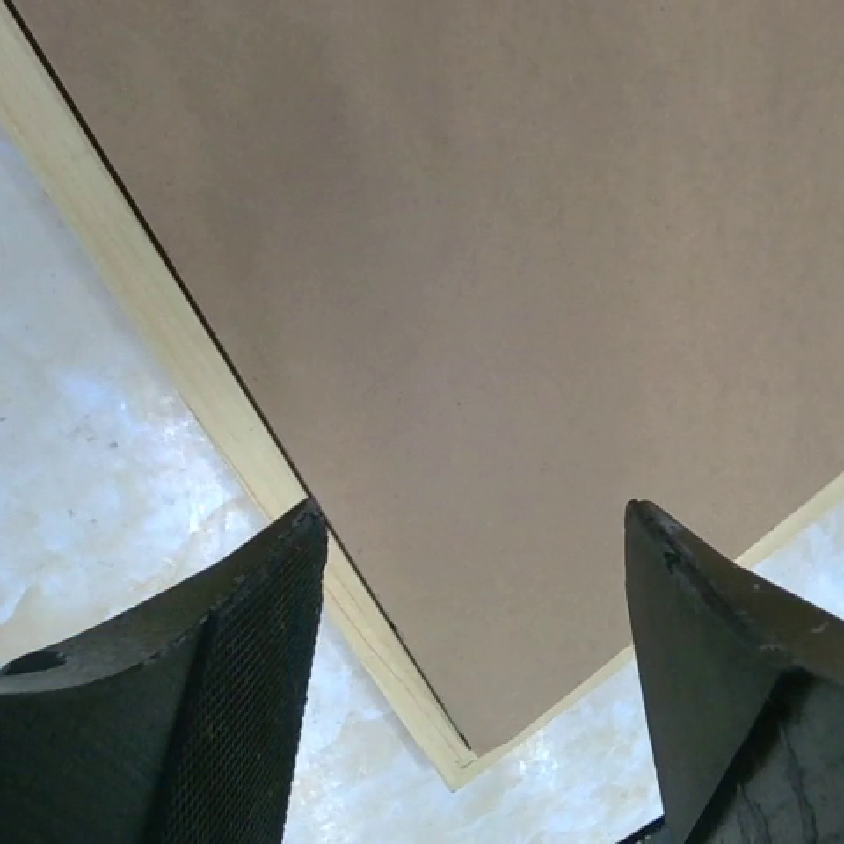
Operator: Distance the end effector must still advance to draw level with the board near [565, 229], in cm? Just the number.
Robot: 13.9
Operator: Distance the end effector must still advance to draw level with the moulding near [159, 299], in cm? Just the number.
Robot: 8.2
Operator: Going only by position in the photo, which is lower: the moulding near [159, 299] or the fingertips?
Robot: the fingertips
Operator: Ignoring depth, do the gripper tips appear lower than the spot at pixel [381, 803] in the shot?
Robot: no
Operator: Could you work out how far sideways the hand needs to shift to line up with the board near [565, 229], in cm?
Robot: right 3.0
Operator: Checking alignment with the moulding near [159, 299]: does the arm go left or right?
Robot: left
